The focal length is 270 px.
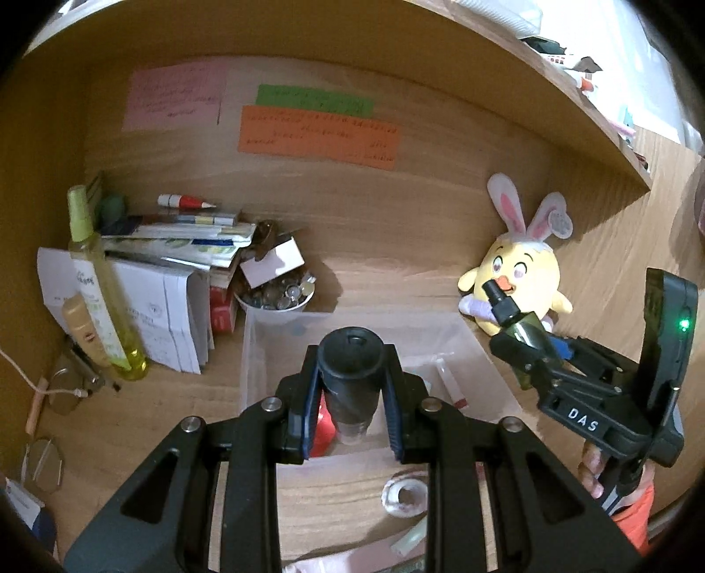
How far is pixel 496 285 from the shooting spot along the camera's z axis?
20.0 cm

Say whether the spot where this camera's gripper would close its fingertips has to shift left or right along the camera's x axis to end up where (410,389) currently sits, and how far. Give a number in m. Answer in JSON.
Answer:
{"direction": "right", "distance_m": 0.021}

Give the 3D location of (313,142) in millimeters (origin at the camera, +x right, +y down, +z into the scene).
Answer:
(-49, -180, 307)

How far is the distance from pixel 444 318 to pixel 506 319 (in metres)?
0.14

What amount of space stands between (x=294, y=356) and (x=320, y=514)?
0.610 feet

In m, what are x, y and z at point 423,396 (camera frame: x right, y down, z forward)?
(0.024, 0.038, 0.084)

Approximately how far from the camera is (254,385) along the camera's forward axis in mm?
228

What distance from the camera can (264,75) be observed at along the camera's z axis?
0.791 ft

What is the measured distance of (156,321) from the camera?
0.22 meters

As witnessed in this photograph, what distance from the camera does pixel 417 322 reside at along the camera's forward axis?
0.32 metres

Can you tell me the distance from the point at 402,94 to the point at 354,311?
32.7 centimetres

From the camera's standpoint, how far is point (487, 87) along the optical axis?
0.23 m

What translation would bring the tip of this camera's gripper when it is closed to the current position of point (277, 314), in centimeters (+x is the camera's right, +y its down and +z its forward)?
(-7.7, -0.5, 14.0)

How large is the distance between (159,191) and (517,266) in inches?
20.85

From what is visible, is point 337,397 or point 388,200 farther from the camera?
point 388,200

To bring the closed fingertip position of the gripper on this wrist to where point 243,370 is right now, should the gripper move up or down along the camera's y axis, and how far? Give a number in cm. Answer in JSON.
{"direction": "down", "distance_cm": 3.6}

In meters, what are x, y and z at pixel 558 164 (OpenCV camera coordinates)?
(0.386, -0.226, 0.359)

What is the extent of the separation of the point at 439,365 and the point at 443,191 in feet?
0.84

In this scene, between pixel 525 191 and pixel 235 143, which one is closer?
pixel 235 143

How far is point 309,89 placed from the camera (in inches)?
10.44

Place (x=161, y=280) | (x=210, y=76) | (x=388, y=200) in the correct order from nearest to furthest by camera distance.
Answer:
(x=161, y=280) → (x=210, y=76) → (x=388, y=200)

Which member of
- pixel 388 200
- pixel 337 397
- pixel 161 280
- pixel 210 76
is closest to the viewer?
pixel 337 397

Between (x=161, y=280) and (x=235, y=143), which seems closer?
(x=161, y=280)

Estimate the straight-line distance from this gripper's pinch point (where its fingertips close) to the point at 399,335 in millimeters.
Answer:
207

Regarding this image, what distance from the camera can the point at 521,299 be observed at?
0.35 m

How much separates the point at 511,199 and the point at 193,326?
476 millimetres

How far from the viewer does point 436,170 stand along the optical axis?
36.1cm
